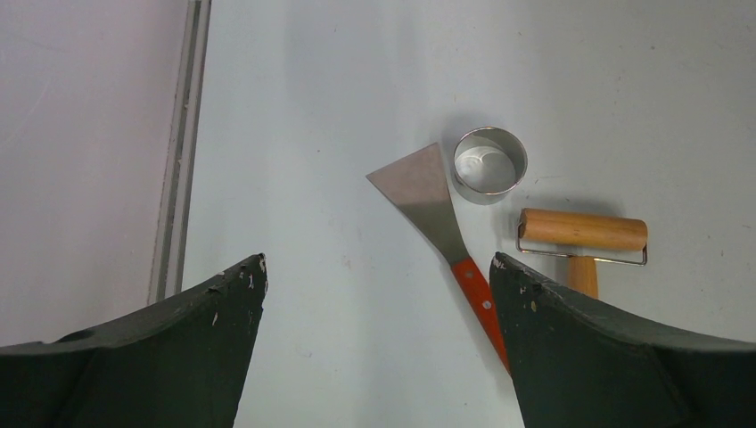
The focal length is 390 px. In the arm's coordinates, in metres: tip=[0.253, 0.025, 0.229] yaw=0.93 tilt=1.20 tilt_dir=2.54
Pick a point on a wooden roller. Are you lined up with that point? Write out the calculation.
Wooden roller: at (581, 229)
Going straight down, the gripper lands at: (404, 310)
Error right in the image ≈ 0.161 m
Error up in the image ≈ 0.067 m
Image right, in the arm's axes = (cos(yaw), sin(yaw)) = (cos(0.93), sin(0.93)) = (0.598, 0.802)
Image up, in the arm's axes = (-sin(yaw), cos(yaw)) = (-0.802, 0.598)
Move = error right * image right + error up * image up = 0.161 * (0.598, 0.802) + 0.067 * (-0.802, 0.598) = (0.043, 0.169) m
Target = tip + move = (0.253, 0.025) + (0.043, 0.169) = (0.296, 0.194) m
Length of the move = sqrt(0.043^2 + 0.169^2) = 0.174 m
Lined up (within 0.02 m)? 0.174 >= 0.02, so no
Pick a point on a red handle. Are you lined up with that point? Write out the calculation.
Red handle: at (468, 275)
Going straight down, the gripper lands at: (404, 310)
Error right in the image ≈ 0.059 m
Error up in the image ≈ 0.031 m
Image right, in the arm's axes = (cos(yaw), sin(yaw)) = (cos(0.93), sin(0.93)) = (0.598, 0.802)
Image up, in the arm's axes = (-sin(yaw), cos(yaw)) = (-0.802, 0.598)
Move = error right * image right + error up * image up = 0.059 * (0.598, 0.802) + 0.031 * (-0.802, 0.598) = (0.010, 0.066) m
Target = tip + move = (0.253, 0.025) + (0.010, 0.066) = (0.263, 0.091) m
Length of the move = sqrt(0.010^2 + 0.066^2) = 0.067 m
Lined up (within 0.02 m)? 0.067 >= 0.02, so no
